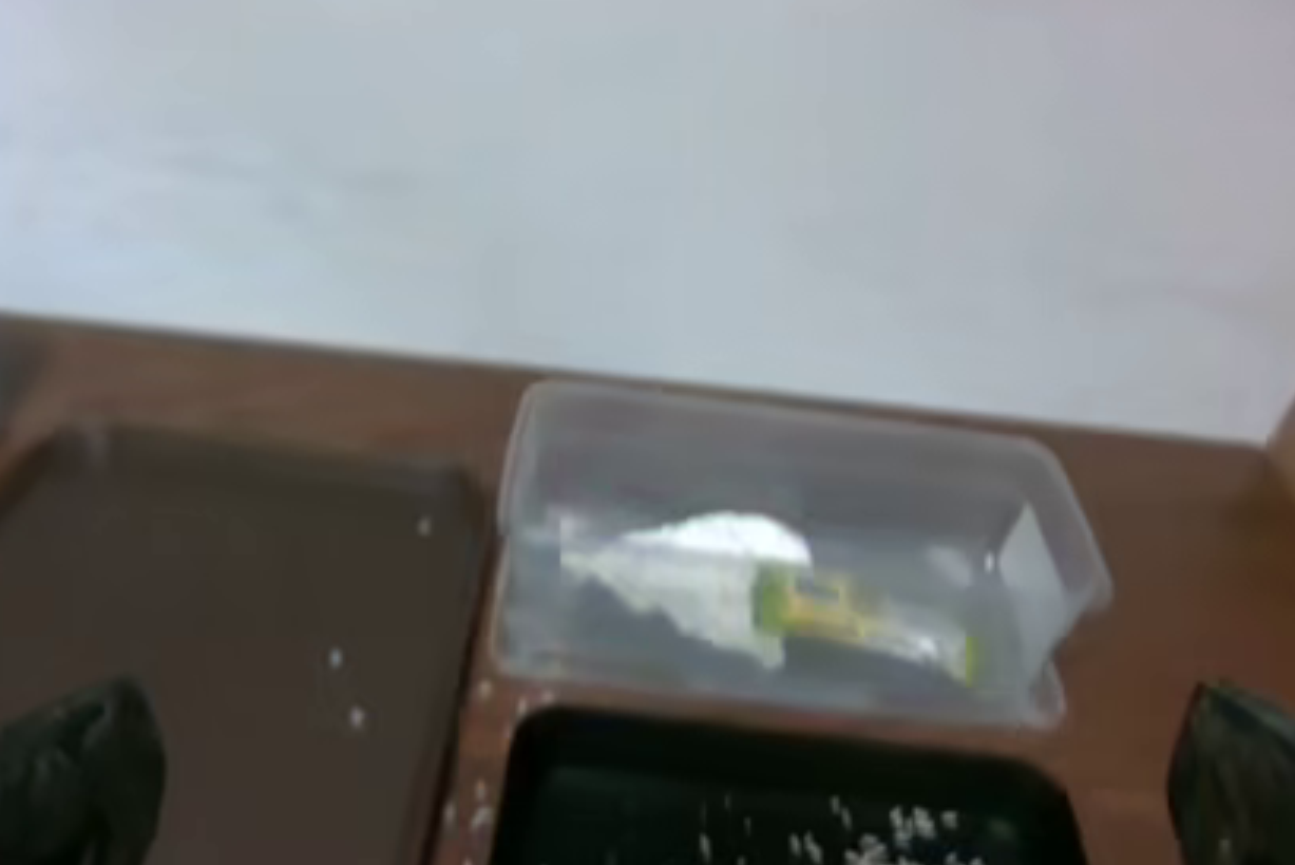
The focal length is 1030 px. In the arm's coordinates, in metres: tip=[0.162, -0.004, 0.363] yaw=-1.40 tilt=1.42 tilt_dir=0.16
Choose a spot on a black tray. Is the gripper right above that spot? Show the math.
Black tray: at (638, 790)
Where the gripper would land: below the picture
Offset right in the picture ≈ 0.020 m
Offset up in the picture ≈ 0.255 m
Picture right, in the arm's axes = (cos(yaw), sin(yaw)) = (cos(-1.40), sin(-1.40)) = (0.170, -0.985)
Picture up, in the arm's axes = (-sin(yaw), cos(yaw)) = (0.985, 0.170)
Move = offset right * picture right + offset up * picture up = 0.020 * (0.170, -0.985) + 0.255 * (0.985, 0.170) = (0.255, 0.024) m
Target = tip + move = (0.162, -0.004) + (0.255, 0.024) = (0.417, 0.020) m
Length of the move = sqrt(0.255^2 + 0.024^2) = 0.256 m
Lined up (within 0.02 m)? 0.256 >= 0.02, so no
